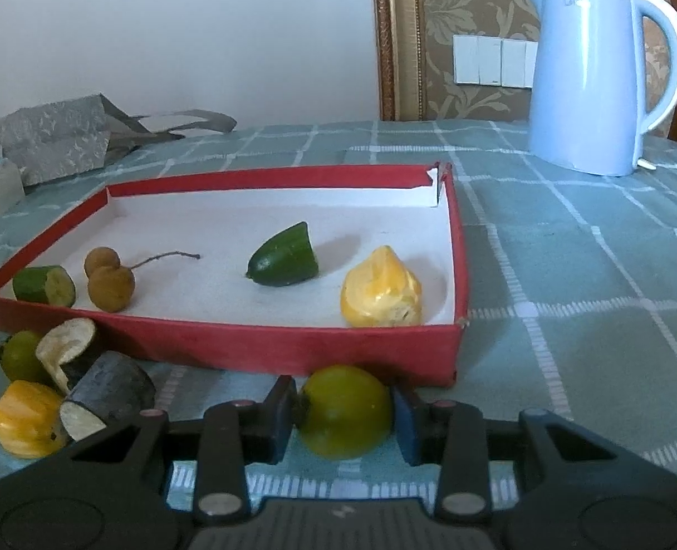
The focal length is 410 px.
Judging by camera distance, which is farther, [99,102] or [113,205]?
[99,102]

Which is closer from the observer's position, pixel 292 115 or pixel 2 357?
pixel 2 357

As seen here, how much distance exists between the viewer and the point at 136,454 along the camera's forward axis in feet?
0.218

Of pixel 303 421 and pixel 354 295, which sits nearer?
pixel 303 421

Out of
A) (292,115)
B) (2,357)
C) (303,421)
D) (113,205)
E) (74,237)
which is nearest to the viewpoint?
(303,421)

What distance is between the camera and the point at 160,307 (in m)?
0.238

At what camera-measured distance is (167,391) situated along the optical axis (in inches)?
7.15

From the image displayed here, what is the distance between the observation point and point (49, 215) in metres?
0.423

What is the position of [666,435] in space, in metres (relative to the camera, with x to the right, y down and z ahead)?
(0.144, 0.070, 0.130)

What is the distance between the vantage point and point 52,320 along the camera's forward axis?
7.68 inches

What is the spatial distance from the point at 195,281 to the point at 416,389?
15.9cm

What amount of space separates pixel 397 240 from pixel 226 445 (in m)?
0.225

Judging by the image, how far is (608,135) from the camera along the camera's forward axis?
385mm

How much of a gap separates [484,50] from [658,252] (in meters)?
0.522

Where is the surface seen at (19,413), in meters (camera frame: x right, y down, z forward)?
(-0.143, 0.061, 0.137)

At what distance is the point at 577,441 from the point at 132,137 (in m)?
0.720

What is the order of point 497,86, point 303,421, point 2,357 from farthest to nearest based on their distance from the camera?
point 497,86 > point 2,357 > point 303,421

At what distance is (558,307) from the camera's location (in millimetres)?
213

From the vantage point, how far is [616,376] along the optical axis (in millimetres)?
164

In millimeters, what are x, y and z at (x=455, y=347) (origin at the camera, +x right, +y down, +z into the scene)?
(46, 28, 158)

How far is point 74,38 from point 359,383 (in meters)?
1.023

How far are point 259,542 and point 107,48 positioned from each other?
3.283ft

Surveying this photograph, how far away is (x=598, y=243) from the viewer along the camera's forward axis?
0.270 metres
